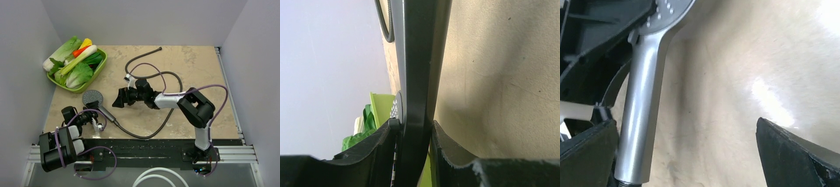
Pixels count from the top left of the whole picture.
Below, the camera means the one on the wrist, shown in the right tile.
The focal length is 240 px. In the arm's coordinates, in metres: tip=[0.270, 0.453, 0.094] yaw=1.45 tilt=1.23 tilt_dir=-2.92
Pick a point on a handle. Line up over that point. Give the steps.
Handle: pixel (641, 103)
Where the gripper would land: (749, 130)
Error right in the picture ≈ -0.064 m
Error up in the picture ≈ 0.022 m
Picture right, in the arm's axes = (cos(yaw), sin(yaw)) = (cos(1.45), sin(1.45)) = (0.121, 0.993)
Picture up, in the arm's axes = (-sin(yaw), cos(yaw)) = (-0.993, 0.121)
Move = error right * picture right + error up * picture up = -0.064 * (0.121, 0.993) + 0.022 * (-0.993, 0.121) = (-0.030, -0.061) m
Target = tip + move = (0.270, 0.453) + (-0.030, -0.061) = (0.240, 0.392) m
Length of the move = sqrt((-0.030)^2 + (-0.061)^2) = 0.068 m
Lined up already (within 0.02 m)? 0.068 >= 0.02, so no
